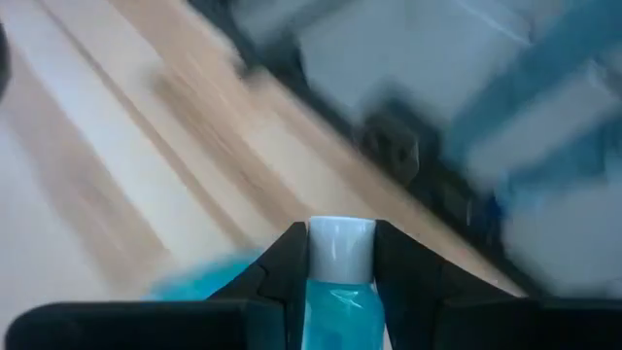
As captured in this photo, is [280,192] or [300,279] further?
[280,192]

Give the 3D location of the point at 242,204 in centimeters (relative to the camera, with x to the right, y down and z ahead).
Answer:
(-4.8, 1.8, 21.3)

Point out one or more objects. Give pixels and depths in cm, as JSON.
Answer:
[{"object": "blue bottle", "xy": [339, 262], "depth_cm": 9.3}]

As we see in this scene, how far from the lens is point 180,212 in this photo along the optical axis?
0.210 metres

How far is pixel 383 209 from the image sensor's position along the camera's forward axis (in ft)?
0.700

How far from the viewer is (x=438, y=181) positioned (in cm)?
22.2

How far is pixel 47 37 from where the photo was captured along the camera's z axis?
0.274 meters

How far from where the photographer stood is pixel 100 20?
285mm

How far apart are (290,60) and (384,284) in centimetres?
22.5

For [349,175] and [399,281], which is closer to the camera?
[399,281]

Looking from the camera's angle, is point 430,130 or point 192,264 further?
point 430,130

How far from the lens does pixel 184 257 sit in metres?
0.197

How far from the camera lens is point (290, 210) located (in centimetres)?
21.2

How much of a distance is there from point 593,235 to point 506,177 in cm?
6.4

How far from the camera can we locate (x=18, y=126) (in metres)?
0.235

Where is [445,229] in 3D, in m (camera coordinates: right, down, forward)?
(0.088, 0.034, 0.208)

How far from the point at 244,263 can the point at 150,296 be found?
0.190ft

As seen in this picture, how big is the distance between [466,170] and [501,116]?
0.209 ft
